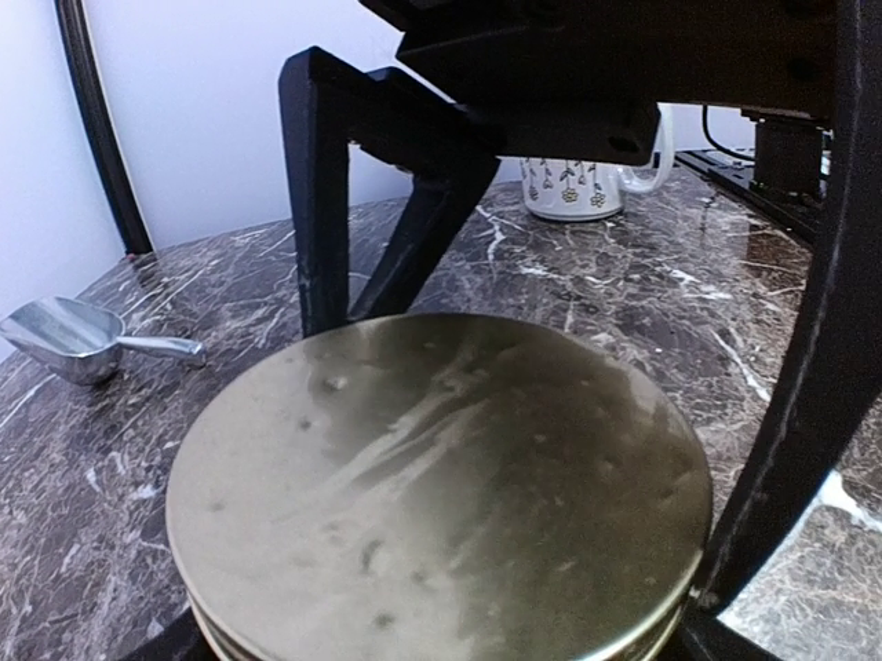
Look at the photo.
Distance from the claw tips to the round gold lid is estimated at 1.7 inches.
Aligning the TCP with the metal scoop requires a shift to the left.
